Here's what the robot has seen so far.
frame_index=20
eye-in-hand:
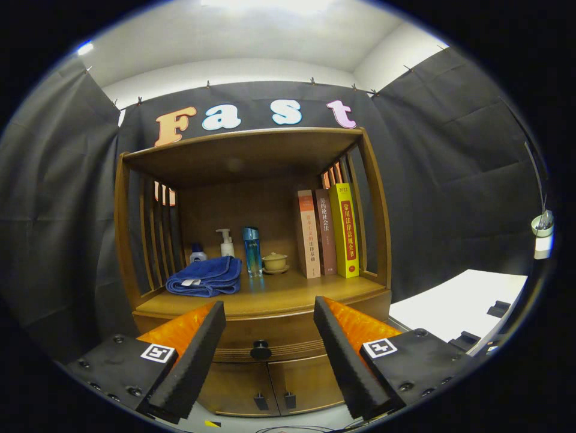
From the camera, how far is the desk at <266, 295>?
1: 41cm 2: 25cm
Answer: 1
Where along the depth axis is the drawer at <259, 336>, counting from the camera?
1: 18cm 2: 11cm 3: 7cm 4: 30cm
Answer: 4
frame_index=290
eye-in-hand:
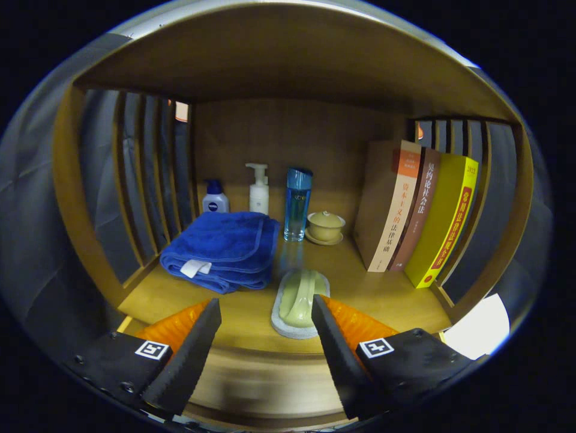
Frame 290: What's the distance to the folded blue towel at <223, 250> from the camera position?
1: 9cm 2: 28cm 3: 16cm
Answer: 2
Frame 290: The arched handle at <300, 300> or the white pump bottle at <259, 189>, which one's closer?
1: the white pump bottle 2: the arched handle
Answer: 2
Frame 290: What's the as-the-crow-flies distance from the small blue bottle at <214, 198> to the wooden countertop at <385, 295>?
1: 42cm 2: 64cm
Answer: 1
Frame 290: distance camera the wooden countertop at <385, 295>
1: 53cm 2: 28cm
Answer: 2
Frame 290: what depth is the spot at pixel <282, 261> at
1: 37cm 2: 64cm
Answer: 1
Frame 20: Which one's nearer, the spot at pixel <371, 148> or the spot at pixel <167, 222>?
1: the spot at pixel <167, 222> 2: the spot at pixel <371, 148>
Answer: 2
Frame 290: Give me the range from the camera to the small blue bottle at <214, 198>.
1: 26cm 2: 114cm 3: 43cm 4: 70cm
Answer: 3
